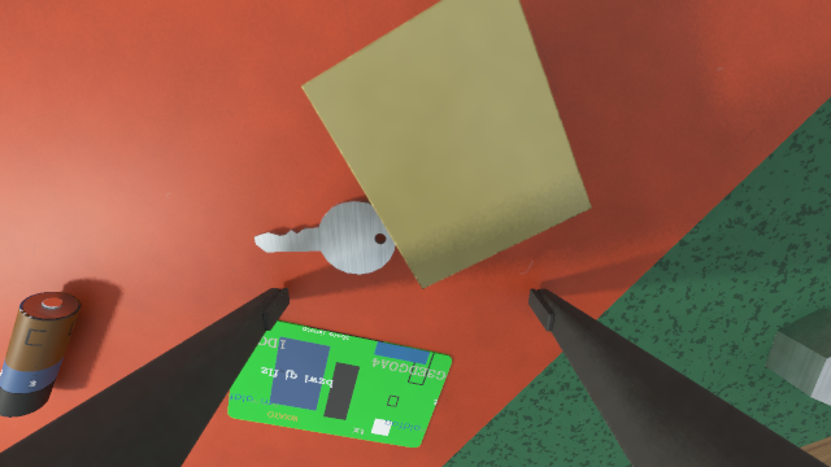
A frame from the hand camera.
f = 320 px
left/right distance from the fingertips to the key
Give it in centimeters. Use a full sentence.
Taken left-right from the claw, the key is located 2.4 cm left.
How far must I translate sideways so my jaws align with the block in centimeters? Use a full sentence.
Taken left-right from the claw, the block is located 1.0 cm right.
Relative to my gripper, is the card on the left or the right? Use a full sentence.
Relative to the end effector, the card falls on the left.
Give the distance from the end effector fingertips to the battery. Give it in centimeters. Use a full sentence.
From the end effector fingertips to the battery it is 12.9 cm.
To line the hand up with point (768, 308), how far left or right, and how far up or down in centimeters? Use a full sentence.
Relative to where the gripper currently aims, point (768, 308) lies 14.5 cm right and 1.0 cm down.
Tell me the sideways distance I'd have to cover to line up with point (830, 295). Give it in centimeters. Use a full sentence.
The TCP must translate sideways to align with point (830, 295), by 16.9 cm right.
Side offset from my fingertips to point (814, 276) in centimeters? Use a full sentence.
Lining my fingers up with point (814, 276) takes a sideways move of 15.9 cm right.
